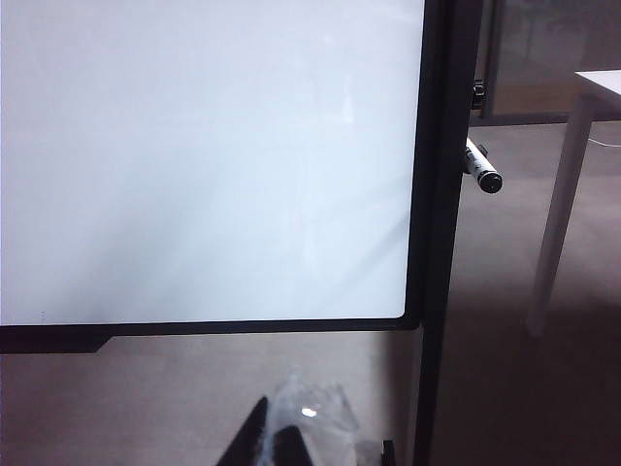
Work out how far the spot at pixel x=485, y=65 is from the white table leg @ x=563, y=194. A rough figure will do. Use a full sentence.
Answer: In the real scene, the spot at pixel x=485, y=65 and the white table leg @ x=563, y=194 are separated by 188 cm, point to point.
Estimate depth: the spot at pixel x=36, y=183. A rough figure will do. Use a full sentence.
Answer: The camera is separated from the spot at pixel x=36, y=183 by 39 cm.
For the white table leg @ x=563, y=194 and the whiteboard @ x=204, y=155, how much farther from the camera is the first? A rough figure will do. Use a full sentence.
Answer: In this image, the white table leg @ x=563, y=194 is behind the whiteboard @ x=204, y=155 by roughly 78 cm.
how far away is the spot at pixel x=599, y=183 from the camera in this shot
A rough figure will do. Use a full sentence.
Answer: The distance between the camera and the spot at pixel x=599, y=183 comes out to 225 cm.
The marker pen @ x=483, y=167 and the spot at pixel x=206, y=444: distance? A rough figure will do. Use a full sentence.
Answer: The Euclidean distance from the marker pen @ x=483, y=167 to the spot at pixel x=206, y=444 measures 104 cm.
